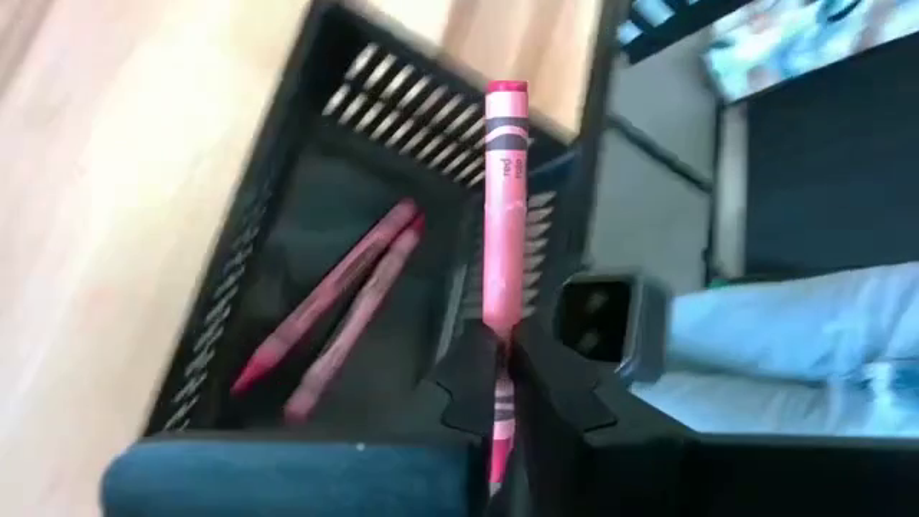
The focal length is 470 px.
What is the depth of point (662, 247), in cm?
169.8
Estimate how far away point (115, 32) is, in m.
0.15
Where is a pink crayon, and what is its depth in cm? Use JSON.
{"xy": [506, 98], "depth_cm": 9.6}
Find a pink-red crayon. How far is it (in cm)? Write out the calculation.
Position in the image: (368, 249)
Edges: (232, 391), (413, 203)
Apparent size = √((413 − 232)² + (391 − 203)²) = 261 px
True size ≈ 9.9 cm
Distance from the camera = focal length × true size / apparent size = 470 × 9.9 / 261 = 17.8 cm
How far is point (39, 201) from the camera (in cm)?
13.7
